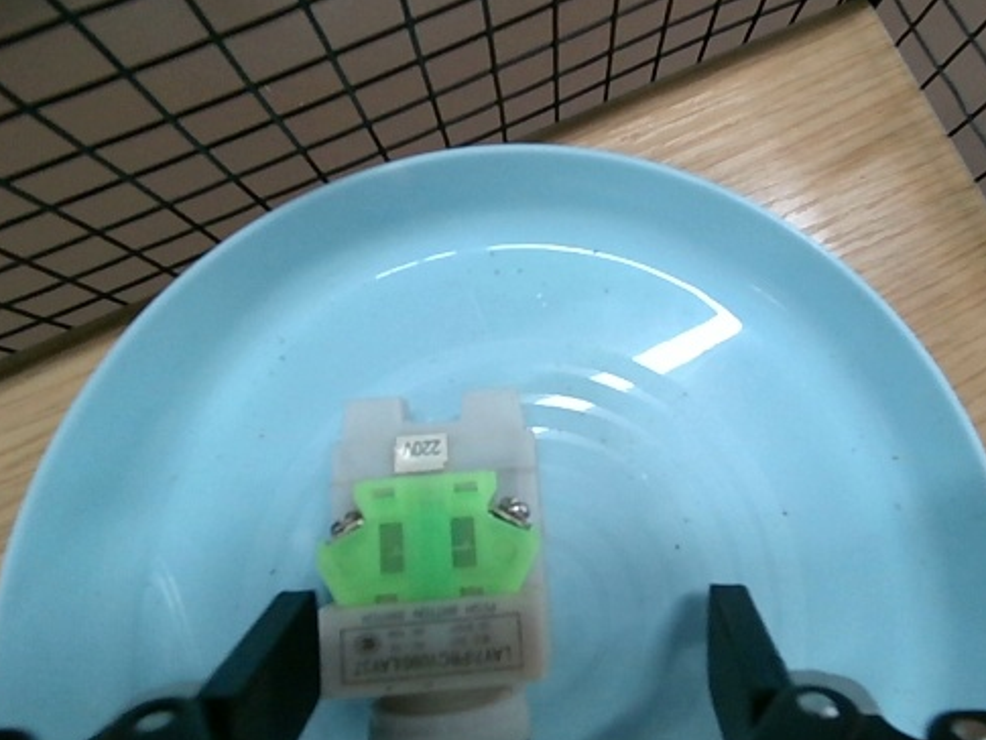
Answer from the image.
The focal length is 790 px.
> Which side of the round pale-blue plate at (761, 409) are the gripper jaws on in the image, right or left?
left
> To line up with the red button, should the gripper head left or head right?
left
> Image-space vertical direction of the round pale-blue plate at (761, 409) relative to the red button: up or down?
up
